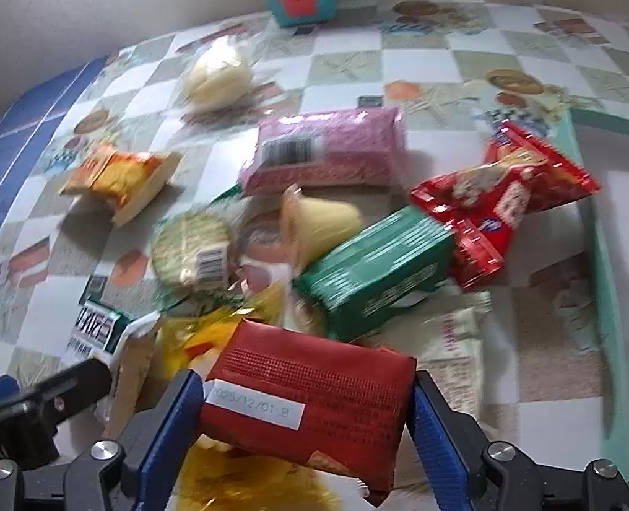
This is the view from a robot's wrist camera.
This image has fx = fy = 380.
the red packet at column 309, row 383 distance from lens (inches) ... 4.3
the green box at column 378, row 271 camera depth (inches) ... 6.4
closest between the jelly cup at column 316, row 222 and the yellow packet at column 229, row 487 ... yellow packet
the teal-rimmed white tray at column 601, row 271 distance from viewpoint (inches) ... 6.1
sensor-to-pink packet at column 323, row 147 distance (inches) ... 8.5
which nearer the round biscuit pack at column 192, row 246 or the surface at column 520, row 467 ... surface at column 520, row 467
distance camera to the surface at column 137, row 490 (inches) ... 2.4
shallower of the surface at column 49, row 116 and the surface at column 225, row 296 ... surface at column 225, row 296
